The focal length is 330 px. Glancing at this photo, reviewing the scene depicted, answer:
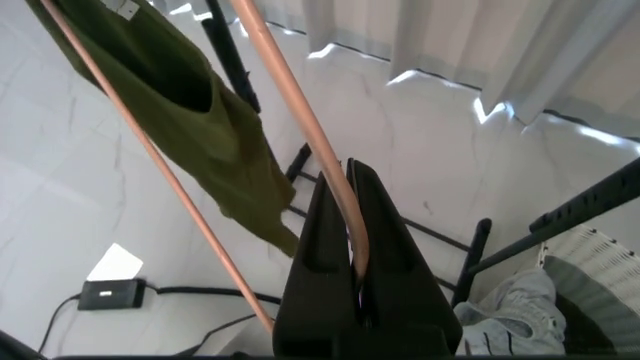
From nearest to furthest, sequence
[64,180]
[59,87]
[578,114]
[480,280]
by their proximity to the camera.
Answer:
[480,280]
[578,114]
[64,180]
[59,87]

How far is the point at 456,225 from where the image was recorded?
116.0 centimetres

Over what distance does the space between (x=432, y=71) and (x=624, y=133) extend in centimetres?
74.9

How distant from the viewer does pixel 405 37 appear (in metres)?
1.273

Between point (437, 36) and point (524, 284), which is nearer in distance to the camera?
point (524, 284)

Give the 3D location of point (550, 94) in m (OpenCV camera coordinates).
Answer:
(0.813, -0.300, 1.125)

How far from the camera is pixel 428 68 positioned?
56.13 inches

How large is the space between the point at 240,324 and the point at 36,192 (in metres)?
1.181

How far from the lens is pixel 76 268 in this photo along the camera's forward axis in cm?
121.2

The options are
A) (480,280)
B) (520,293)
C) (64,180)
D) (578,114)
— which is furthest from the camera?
(64,180)

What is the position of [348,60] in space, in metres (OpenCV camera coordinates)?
(0.144, -0.571, 1.546)

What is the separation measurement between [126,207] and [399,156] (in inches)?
44.31

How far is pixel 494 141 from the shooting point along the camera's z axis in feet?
4.245

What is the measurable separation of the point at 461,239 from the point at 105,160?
1504 mm

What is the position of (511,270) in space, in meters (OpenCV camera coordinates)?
(0.633, 0.296, 1.054)

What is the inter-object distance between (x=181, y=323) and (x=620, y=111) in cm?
171.2

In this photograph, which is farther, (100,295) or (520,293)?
(100,295)

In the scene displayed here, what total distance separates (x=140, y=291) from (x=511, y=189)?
4.585 ft

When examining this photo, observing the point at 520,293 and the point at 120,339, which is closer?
the point at 520,293

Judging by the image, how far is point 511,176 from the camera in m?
1.224

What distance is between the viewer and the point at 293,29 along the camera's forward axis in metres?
1.648

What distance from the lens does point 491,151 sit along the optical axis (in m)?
1.275

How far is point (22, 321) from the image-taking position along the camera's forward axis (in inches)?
44.82
